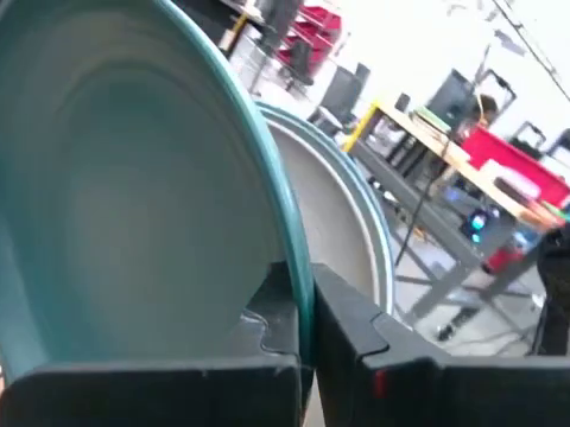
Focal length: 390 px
### Report the depth value at point (141, 198). (Unit: inches) Leave out the unit.
6.0

### Camera distance of point (165, 305) in inches? Leave out the unit.
6.0

### Does point (210, 159) appear closer to the camera than point (173, 292) in this picture?
yep

### Work out how far point (235, 263) is from the camera's viewpoint. (Unit: inches) Leave out the unit.
5.1

### how far away is point (311, 223) from the camera in this shot
(Unit: inches) Leave out the unit.
10.0

